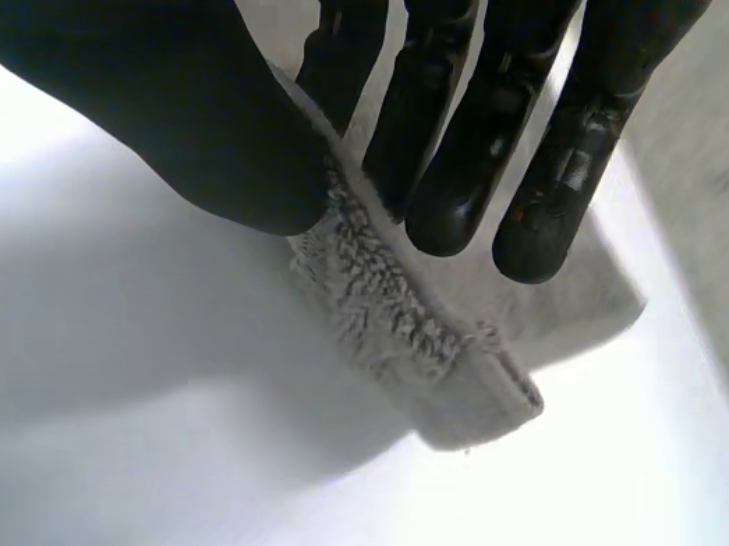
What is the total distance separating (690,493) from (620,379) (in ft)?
0.388

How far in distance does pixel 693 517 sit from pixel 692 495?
1.7cm

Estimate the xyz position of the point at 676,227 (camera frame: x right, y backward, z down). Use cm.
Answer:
(32.3, -56.5, -4.7)

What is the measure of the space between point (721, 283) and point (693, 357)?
0.090 meters

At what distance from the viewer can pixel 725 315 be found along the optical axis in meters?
0.548

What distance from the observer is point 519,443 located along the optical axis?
1.060ft

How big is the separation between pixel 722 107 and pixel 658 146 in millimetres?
65

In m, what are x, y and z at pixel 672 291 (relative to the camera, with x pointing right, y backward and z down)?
(0.299, -0.532, 0.018)

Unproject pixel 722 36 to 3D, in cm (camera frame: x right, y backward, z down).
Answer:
(33.9, -51.5, -22.4)

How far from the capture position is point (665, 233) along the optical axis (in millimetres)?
571

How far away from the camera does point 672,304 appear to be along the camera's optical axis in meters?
0.522

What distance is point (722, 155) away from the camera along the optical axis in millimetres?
529

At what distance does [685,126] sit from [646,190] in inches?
2.82

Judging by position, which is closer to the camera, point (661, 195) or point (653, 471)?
point (653, 471)

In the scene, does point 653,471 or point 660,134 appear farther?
point 660,134

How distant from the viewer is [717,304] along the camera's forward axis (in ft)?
1.808

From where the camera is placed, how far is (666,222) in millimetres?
570

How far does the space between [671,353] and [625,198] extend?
0.157m

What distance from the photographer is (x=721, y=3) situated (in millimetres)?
512

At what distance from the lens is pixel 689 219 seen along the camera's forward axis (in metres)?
0.557
